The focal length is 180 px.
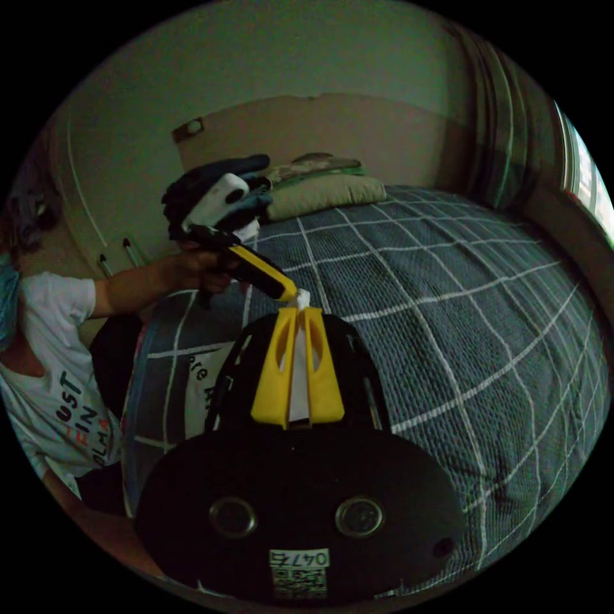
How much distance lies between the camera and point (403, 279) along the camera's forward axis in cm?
44.7

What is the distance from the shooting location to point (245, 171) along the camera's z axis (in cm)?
54.6

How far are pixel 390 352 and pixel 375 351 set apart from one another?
0.031 m

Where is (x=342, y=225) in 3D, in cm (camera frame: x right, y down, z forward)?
(14.5, -36.3, 69.3)

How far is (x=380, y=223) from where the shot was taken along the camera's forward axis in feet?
2.241

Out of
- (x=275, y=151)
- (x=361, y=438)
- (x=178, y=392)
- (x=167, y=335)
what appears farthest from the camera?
(x=275, y=151)

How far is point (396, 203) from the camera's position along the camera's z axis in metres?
0.847

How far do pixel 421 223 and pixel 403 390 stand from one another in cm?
75.5

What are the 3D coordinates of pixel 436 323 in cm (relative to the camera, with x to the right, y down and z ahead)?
(29.6, 2.6, 35.0)

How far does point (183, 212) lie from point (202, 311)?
43.8 cm

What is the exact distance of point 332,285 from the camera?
0.465 metres

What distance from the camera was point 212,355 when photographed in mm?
366

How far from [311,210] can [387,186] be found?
32.38 inches

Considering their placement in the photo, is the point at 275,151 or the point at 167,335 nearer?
the point at 167,335

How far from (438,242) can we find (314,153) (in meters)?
1.012

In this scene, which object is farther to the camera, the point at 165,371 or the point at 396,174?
the point at 396,174

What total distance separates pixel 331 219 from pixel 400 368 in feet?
2.261

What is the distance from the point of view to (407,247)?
1.797 feet

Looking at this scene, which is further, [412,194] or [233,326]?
[412,194]

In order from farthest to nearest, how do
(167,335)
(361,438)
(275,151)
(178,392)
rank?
(275,151) > (167,335) > (178,392) > (361,438)

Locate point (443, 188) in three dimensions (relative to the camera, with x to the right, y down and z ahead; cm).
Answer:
(125.8, -113.9, 113.9)

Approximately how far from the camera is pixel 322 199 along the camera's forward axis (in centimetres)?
76.0

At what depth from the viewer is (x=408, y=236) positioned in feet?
1.953
